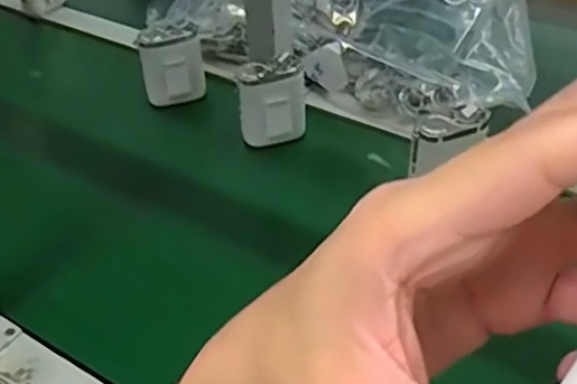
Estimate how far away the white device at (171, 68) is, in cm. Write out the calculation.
Edge pixels: (170, 27), (170, 107)
Real size ≈ 9.1 cm
Size in pixels = 107 - 27 = 80 px
Focal length ≈ 700 px
Depth = focal length * real size / size in pixels = 700 * 9.1 / 80 = 79.6 cm
